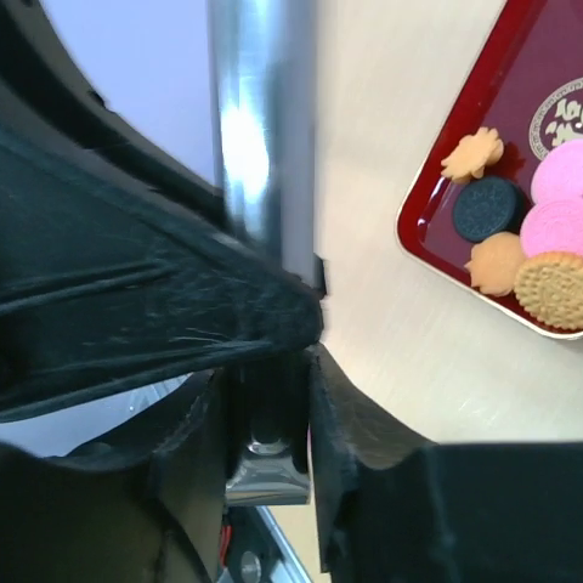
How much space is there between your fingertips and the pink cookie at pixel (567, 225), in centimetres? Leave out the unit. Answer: 19.9
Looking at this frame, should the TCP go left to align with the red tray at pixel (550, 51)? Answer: no
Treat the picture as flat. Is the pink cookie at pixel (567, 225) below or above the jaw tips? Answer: above
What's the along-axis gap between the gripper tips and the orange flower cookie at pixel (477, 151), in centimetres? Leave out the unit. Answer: 19.6
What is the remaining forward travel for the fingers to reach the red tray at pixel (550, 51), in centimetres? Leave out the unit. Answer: 23.9
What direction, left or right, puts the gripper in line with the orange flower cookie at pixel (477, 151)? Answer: right
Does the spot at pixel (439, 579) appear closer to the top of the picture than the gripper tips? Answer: no
